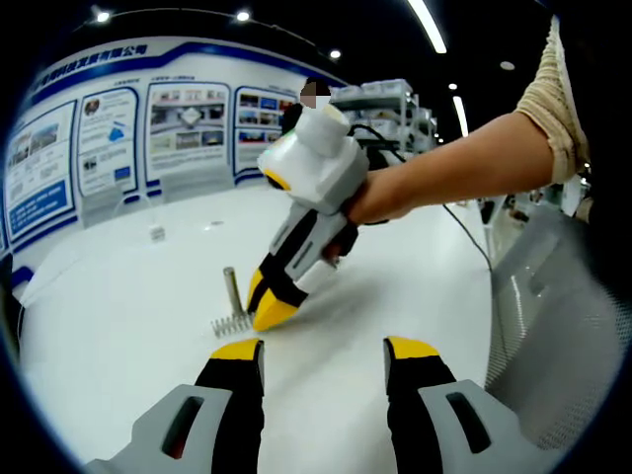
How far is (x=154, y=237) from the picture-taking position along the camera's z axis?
0.359m

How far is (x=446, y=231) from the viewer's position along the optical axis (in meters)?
0.498

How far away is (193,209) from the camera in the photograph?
2.177 feet

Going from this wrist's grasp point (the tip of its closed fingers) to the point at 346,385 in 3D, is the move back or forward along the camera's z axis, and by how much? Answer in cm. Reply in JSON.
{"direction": "forward", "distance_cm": 2.0}

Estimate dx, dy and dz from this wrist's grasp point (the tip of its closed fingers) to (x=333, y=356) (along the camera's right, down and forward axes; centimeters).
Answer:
(0.8, 4.2, 4.9)

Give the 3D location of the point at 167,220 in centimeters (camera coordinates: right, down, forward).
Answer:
(-49.0, -6.9, 54.1)

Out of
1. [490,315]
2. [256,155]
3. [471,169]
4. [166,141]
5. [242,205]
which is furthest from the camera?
[256,155]

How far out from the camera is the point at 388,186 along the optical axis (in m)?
0.170

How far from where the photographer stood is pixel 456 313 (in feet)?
0.677

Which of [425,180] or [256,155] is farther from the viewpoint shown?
[256,155]

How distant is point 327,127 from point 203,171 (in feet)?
3.636

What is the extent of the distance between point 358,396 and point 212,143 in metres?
2.402

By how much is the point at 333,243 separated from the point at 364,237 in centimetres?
28.8

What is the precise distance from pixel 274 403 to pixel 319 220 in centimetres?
15.2

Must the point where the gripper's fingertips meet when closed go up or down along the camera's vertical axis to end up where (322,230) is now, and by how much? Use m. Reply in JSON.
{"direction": "up", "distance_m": 0.068}

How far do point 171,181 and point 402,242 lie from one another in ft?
3.488

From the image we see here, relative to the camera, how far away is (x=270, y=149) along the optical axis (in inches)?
6.02

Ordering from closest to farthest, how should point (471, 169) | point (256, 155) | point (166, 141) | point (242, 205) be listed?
point (471, 169), point (242, 205), point (166, 141), point (256, 155)

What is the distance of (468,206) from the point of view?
2.880 ft

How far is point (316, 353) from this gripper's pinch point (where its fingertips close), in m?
0.067

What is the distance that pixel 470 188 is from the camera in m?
0.152

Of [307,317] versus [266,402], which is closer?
[266,402]

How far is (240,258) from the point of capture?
13.05 inches

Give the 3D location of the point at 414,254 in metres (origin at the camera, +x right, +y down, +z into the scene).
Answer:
(0.176, 0.023, 0.363)

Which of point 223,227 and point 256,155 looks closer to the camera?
point 223,227

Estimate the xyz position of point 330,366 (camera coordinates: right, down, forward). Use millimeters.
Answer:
(9, 105, 154)

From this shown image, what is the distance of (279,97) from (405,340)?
116.15 inches
